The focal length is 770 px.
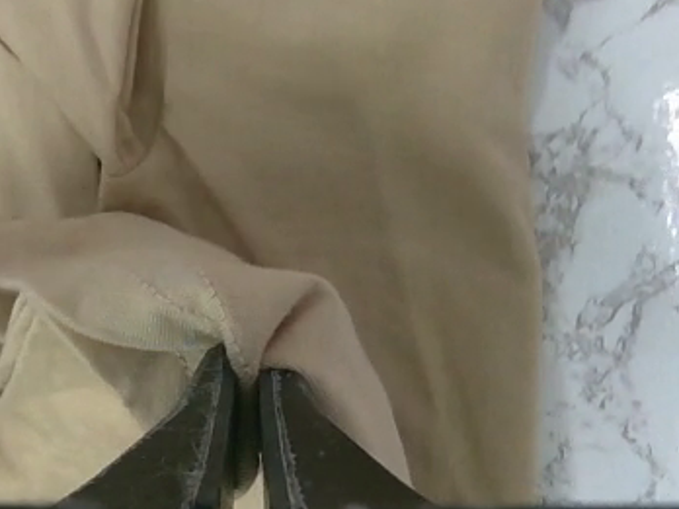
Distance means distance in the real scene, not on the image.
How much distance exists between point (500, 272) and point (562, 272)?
0.053 feet

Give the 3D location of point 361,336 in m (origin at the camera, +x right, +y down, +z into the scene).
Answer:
(0.006, 0.023, 0.213)

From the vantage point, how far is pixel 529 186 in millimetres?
199

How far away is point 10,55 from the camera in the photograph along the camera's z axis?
0.219 metres

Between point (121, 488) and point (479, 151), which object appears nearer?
point (121, 488)

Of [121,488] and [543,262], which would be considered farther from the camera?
[543,262]

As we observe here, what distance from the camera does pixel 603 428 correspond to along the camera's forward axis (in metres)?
0.210

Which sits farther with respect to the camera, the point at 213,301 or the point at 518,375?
the point at 518,375

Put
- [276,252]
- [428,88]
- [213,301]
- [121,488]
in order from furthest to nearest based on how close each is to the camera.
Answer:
[276,252]
[428,88]
[213,301]
[121,488]

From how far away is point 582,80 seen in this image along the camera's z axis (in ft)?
0.623

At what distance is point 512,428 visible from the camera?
0.209 meters

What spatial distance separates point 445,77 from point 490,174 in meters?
0.026

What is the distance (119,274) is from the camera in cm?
16.9

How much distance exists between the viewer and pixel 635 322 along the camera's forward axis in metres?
0.201

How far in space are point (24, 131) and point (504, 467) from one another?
17.1 cm

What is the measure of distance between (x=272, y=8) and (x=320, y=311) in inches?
3.29

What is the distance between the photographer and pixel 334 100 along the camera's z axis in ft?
0.655

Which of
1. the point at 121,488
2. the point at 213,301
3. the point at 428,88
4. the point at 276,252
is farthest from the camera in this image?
the point at 276,252

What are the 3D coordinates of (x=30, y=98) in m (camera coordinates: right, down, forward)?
(-0.093, -0.047, 0.221)

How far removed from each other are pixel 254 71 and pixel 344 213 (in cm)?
4.5

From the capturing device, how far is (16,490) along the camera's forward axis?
10.15 inches

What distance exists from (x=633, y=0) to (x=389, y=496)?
0.145 metres

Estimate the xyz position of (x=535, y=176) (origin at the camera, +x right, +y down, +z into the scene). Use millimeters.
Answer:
(49, -20, 199)
